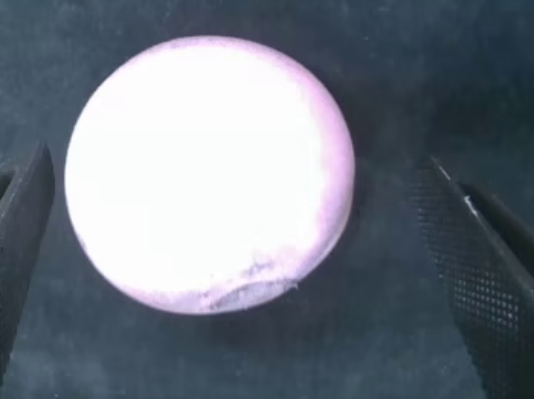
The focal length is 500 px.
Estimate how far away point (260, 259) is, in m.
0.098
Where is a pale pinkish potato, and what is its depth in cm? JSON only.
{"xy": [209, 157], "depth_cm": 9.6}
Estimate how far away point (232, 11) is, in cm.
12.0
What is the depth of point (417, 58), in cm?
12.3
